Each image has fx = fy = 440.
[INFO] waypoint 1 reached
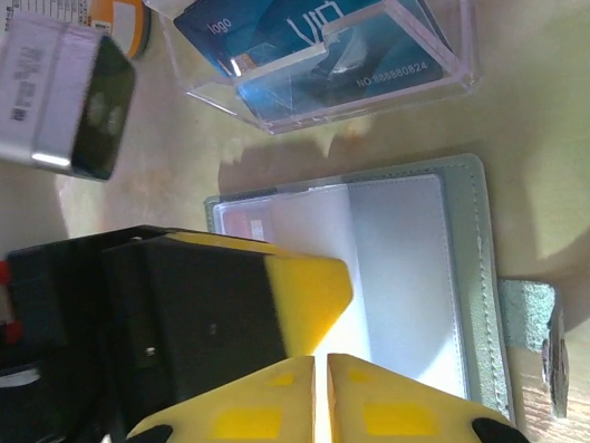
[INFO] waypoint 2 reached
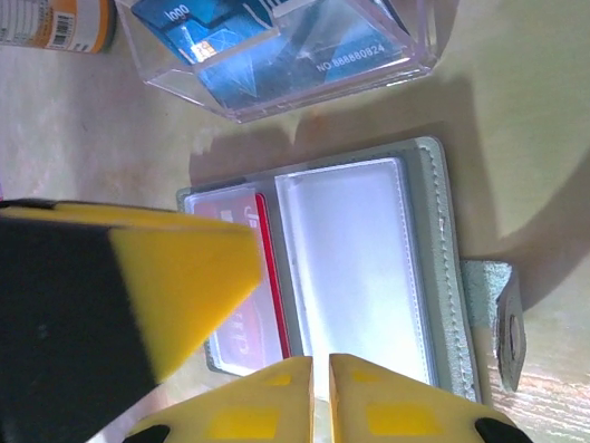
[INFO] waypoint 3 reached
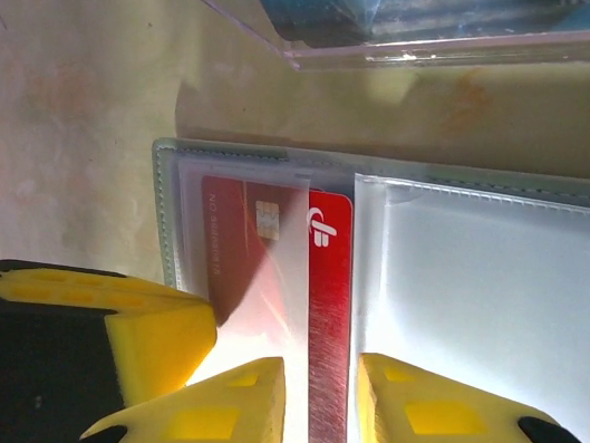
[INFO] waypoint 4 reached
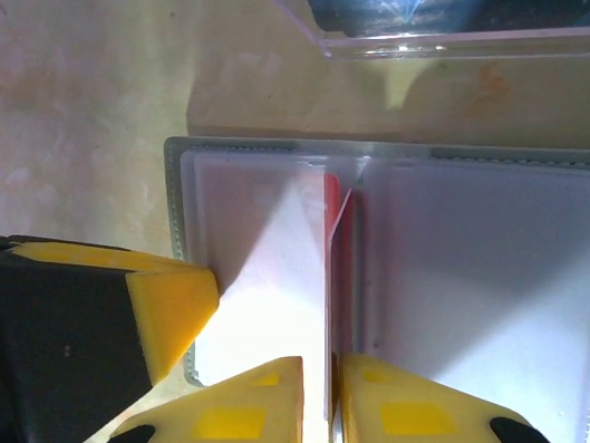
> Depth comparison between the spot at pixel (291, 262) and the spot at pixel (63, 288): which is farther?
the spot at pixel (291, 262)
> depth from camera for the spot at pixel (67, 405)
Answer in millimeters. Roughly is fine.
around 121 millimetres
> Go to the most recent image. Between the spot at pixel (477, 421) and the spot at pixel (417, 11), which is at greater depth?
the spot at pixel (417, 11)
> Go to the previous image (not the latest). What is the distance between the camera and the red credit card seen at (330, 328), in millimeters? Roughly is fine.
around 126 millimetres
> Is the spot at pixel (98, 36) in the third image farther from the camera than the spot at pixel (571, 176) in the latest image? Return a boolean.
true
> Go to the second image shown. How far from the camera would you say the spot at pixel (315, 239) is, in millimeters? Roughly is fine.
around 172 millimetres
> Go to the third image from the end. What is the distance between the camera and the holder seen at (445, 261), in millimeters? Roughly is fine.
around 140 millimetres
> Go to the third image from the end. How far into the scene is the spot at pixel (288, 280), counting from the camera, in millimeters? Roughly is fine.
around 188 millimetres
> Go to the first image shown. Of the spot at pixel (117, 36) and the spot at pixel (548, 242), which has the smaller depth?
the spot at pixel (548, 242)
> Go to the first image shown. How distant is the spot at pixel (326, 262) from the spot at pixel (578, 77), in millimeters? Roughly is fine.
around 94 millimetres
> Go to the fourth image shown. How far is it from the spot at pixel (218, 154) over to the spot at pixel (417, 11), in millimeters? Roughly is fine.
around 88 millimetres
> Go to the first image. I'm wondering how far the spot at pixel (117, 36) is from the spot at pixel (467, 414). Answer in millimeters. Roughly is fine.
around 284 millimetres
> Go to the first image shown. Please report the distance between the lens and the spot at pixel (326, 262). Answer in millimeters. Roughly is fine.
around 154 millimetres
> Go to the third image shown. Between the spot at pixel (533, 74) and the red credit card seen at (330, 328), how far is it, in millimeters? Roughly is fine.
around 83 millimetres
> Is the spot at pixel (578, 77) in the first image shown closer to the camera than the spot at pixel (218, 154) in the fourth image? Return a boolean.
true
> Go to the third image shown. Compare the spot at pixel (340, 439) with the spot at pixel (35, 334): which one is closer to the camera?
the spot at pixel (35, 334)
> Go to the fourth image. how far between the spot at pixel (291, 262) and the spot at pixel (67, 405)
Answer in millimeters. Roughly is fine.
around 76 millimetres
